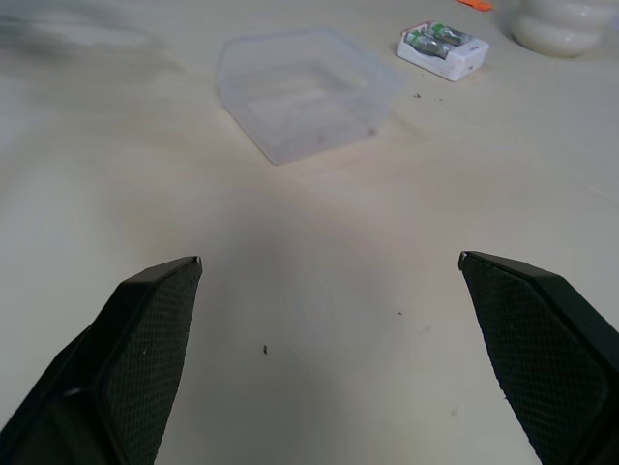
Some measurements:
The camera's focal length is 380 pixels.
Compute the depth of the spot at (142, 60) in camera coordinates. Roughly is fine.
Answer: 33 centimeters
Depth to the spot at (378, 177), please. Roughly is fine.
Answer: 26 centimeters
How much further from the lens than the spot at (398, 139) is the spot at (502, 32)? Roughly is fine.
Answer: 18 centimeters
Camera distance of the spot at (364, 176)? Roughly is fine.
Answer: 26 centimeters
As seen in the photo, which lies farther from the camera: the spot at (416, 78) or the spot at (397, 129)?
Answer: the spot at (416, 78)
